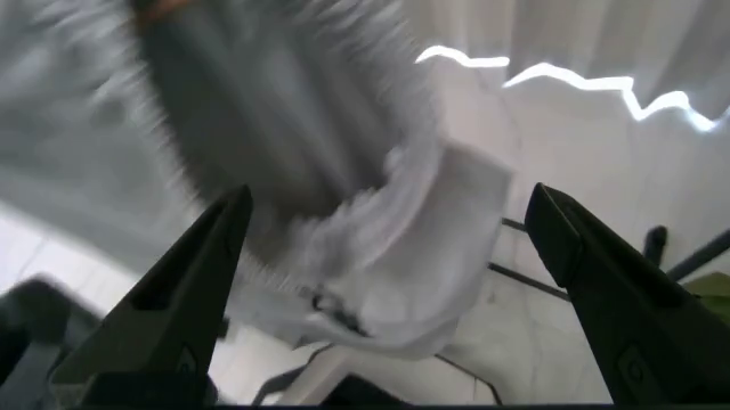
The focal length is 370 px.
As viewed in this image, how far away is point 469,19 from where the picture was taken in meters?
1.245

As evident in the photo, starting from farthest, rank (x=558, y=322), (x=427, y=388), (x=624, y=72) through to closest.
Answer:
(x=624, y=72) > (x=558, y=322) > (x=427, y=388)

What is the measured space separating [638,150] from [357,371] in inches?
38.83

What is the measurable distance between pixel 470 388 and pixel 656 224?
0.692 m

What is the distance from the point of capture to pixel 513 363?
88.4 centimetres

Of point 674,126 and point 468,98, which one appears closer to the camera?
point 674,126

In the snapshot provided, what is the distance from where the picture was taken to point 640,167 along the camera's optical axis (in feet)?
3.334

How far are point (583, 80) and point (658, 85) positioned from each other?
20.1cm

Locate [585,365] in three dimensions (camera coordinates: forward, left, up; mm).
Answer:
(842, -520, -367)

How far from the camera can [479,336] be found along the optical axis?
0.933 meters

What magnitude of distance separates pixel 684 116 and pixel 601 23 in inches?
14.37

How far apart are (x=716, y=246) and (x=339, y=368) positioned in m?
0.702

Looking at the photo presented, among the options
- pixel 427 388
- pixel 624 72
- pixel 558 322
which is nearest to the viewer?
pixel 427 388

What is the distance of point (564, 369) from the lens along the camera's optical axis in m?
0.850

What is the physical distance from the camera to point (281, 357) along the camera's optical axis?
39.87 inches

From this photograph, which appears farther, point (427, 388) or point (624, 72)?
point (624, 72)

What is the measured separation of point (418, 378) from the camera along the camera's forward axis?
0.699 m

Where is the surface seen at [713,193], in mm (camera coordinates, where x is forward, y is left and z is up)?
(938, -913, 35)

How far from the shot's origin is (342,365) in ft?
2.452

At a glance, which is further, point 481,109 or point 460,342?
point 481,109

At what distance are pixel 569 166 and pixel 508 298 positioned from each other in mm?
445

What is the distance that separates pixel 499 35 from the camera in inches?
48.51

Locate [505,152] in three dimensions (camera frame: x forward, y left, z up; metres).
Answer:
(1.159, -0.457, 0.172)
